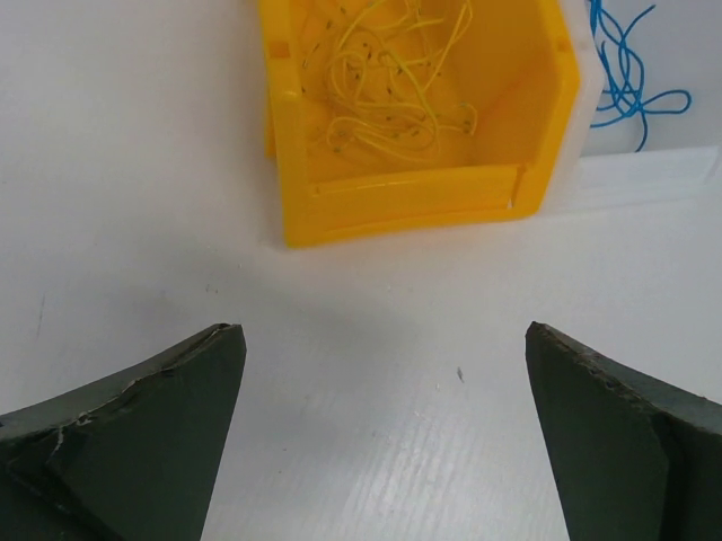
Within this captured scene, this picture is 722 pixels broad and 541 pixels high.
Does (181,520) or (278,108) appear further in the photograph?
(278,108)

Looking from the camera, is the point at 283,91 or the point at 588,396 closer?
the point at 588,396

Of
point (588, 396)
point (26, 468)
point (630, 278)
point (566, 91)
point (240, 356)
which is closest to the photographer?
point (26, 468)

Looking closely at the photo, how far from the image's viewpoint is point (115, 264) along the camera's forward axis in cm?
21.4

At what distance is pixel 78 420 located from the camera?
7.8 cm

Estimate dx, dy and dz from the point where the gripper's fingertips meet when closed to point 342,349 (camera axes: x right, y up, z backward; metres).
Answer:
(-0.015, -0.016, -0.076)

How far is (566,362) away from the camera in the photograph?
11.3cm

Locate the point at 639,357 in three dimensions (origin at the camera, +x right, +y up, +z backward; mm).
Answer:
(151, -47, -255)

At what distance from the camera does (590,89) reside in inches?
7.62

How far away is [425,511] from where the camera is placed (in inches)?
8.54

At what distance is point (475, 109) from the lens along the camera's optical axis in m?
0.252

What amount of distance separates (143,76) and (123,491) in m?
0.205

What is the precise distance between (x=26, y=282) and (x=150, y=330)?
5.2 cm

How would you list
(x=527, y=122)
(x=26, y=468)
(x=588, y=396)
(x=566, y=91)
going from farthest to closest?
1. (x=527, y=122)
2. (x=566, y=91)
3. (x=588, y=396)
4. (x=26, y=468)

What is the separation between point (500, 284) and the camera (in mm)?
248

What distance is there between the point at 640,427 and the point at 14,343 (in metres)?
0.221

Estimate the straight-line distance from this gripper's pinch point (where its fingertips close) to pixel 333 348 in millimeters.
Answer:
79

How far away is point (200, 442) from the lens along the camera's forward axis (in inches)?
4.69

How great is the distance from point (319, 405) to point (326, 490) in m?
0.036

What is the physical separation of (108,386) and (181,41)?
0.200 metres

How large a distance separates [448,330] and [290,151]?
0.377 feet

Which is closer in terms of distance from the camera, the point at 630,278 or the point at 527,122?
the point at 527,122

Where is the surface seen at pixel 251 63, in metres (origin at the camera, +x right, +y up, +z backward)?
(-0.054, 0.102, -0.246)

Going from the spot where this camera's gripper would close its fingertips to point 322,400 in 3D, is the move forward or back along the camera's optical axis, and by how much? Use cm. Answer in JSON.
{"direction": "forward", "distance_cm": 7.0}

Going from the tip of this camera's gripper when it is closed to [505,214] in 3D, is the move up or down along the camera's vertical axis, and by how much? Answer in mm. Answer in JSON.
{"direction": "up", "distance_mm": 46}

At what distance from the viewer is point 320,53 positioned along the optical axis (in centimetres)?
24.9

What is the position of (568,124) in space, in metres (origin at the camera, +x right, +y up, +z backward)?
(0.086, 0.061, -0.199)
